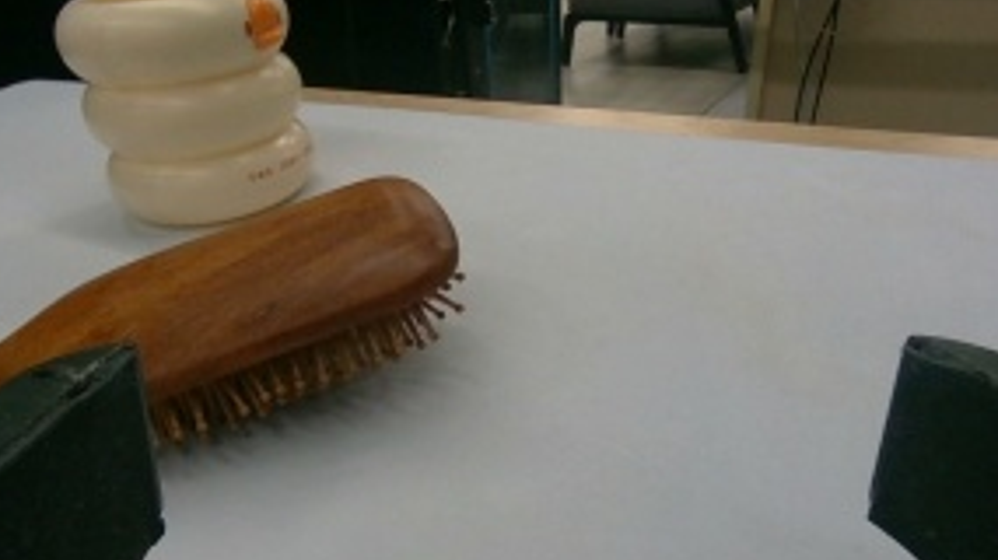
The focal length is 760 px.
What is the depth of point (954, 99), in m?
1.259
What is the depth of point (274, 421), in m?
0.233
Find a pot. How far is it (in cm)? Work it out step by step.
Pixel: (190, 99)
Endpoints: (84, 118), (298, 81)
Apparent span = sqrt((298 - 84)**2 + (118 - 81)**2) = 217 px
Physical span ~ 9.8 cm
Depth = focal length * physical span / apparent span = 760 * 9.8 / 217 = 34.3 cm
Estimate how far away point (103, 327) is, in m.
0.207
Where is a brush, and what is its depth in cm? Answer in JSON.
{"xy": [229, 323], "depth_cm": 20.1}
